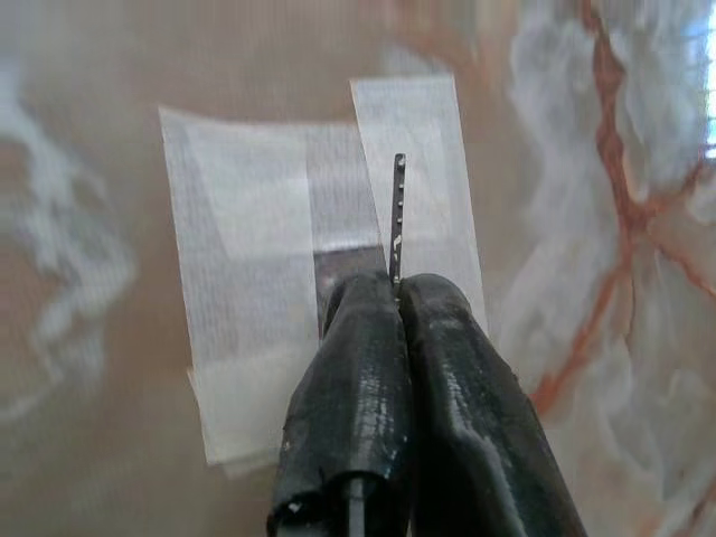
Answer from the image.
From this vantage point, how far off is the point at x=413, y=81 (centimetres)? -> ~13.1 cm
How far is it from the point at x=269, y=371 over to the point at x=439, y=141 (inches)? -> ~3.3 in
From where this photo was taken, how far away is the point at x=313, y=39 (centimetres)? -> ~11.8 cm
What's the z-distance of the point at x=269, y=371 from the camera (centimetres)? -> ~12.5 cm
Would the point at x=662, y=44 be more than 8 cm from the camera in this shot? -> yes
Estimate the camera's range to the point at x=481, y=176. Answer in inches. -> ~5.7 in
